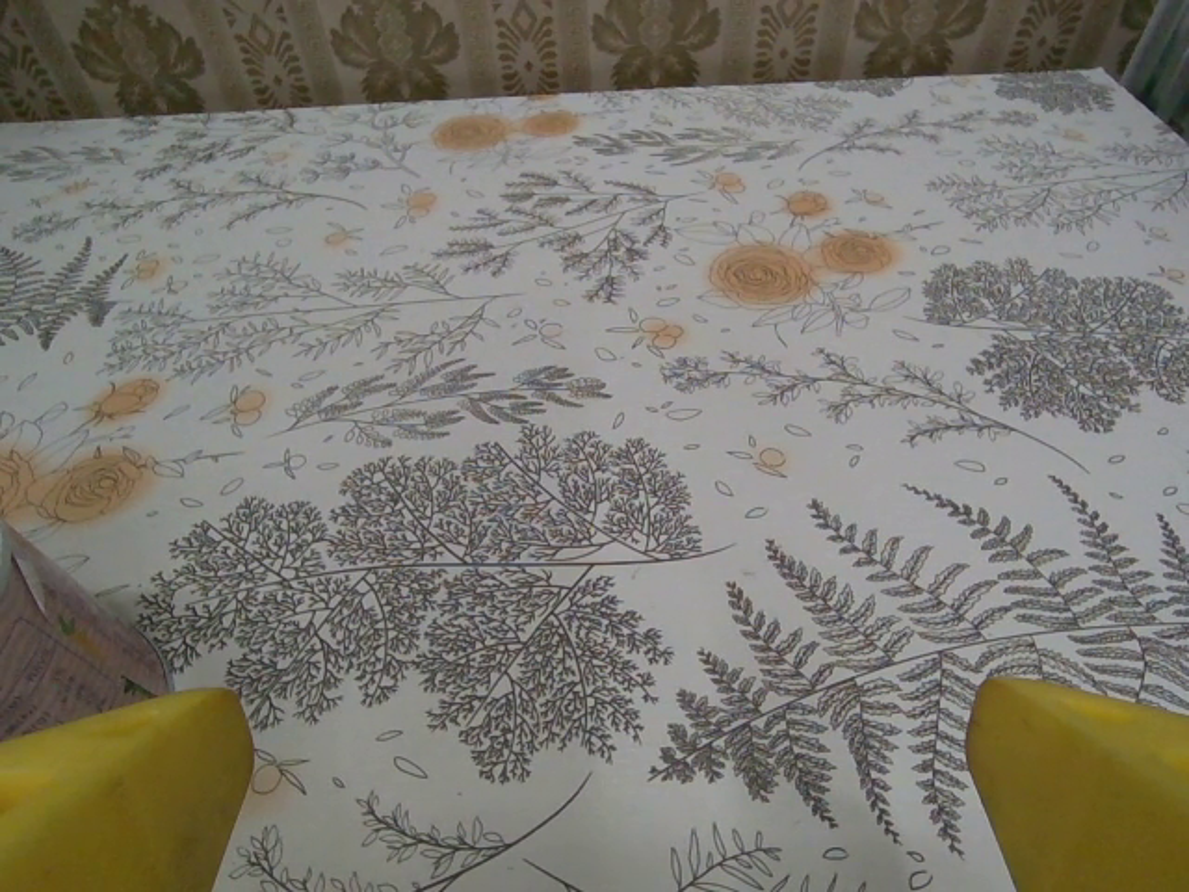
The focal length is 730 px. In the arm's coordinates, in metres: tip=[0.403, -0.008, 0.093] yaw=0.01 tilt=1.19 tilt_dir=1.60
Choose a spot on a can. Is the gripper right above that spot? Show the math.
Can: at (71, 660)
Spot straight below the gripper: (623, 872)
Gap right in the image ≈ -0.108 m
Gap up in the image ≈ 0.030 m
Image right, in the arm's axes = (cos(yaw), sin(yaw)) = (cos(0.01), sin(0.01)) = (1.000, 0.010)
Image up, in the arm's axes = (-sin(yaw), cos(yaw)) = (-0.010, 1.000)
Move = gap right × image right + gap up × image up = -0.108 × (1.000, 0.010) + 0.030 × (-0.010, 1.000) = (-0.108, 0.029) m
Target = tip + move = (0.403, -0.008) + (-0.108, 0.029) = (0.295, 0.021) m
Distance to move = √((-0.108)² + 0.029²) = 0.112 m
Lined up (within 0.02 m)? 0.112 ≥ 0.02, so no
